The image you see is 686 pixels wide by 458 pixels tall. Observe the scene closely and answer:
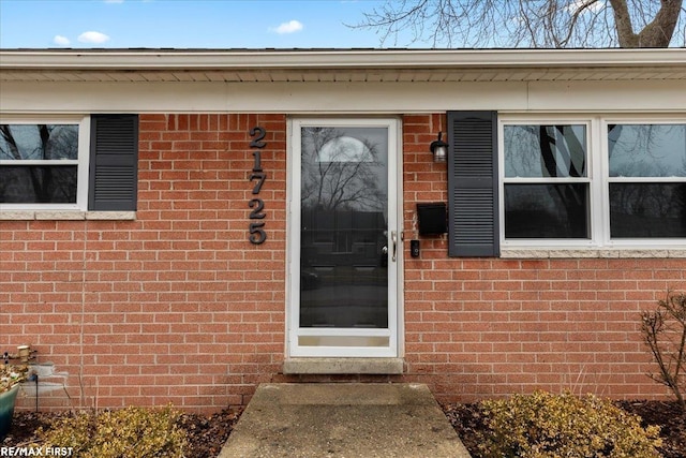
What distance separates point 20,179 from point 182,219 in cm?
145

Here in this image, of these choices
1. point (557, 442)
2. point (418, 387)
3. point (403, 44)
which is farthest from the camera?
point (403, 44)

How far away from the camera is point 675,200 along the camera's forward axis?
3.59 meters

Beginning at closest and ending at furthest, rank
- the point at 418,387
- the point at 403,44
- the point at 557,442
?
1. the point at 557,442
2. the point at 418,387
3. the point at 403,44

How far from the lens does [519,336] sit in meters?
3.48

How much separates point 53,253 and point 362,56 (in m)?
3.03

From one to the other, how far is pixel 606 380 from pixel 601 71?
2565 mm

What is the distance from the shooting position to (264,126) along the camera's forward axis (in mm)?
3541

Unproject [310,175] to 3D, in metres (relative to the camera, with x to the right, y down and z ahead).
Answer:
(-0.29, -0.47, 3.61)

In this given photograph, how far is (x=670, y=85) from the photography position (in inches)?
138

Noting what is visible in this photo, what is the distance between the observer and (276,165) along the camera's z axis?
3529 mm

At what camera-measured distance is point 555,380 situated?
3465mm

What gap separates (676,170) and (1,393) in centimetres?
573

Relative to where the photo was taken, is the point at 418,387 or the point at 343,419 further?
the point at 418,387

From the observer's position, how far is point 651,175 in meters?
3.60

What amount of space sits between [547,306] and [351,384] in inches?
70.1

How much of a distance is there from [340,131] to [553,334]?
2.52 meters

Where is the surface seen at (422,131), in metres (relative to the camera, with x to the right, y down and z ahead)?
(0.69, -0.85, 3.57)

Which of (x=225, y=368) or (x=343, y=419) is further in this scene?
(x=225, y=368)

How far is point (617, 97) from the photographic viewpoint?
3.53m

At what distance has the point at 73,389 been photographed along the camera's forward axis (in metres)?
3.43

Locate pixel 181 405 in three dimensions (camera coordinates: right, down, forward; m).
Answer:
(-1.35, 1.48, 3.45)

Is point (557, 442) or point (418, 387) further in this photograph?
point (418, 387)
